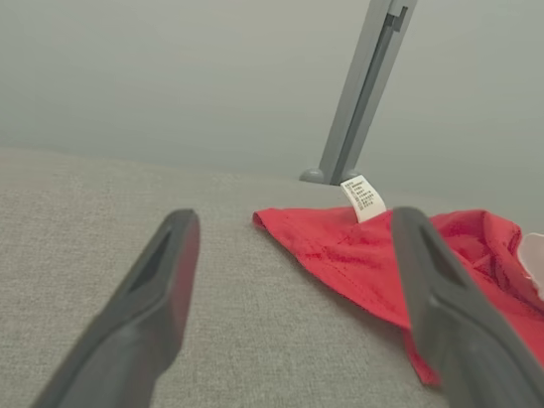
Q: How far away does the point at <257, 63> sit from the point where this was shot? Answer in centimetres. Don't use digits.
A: sixty-six centimetres
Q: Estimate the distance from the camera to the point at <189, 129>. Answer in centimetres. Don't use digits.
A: sixty-nine centimetres
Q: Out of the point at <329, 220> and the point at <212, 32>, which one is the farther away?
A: the point at <212, 32>
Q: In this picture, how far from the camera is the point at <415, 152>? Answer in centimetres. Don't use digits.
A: seventy-nine centimetres
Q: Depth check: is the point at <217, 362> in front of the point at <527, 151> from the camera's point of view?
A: yes
